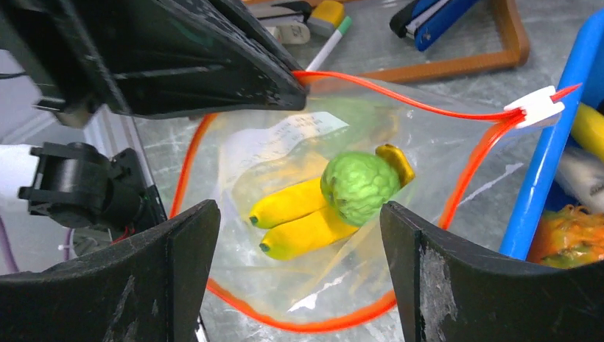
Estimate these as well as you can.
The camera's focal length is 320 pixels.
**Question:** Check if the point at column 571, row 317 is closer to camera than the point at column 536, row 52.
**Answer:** yep

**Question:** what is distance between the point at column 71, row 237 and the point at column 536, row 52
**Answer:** It comes to 716 millimetres.

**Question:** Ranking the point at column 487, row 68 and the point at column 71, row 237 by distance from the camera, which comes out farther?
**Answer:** The point at column 71, row 237 is further.

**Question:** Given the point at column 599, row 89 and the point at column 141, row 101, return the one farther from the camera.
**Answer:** I think the point at column 599, row 89.

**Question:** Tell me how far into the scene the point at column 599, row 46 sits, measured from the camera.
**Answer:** Approximately 296 millimetres.

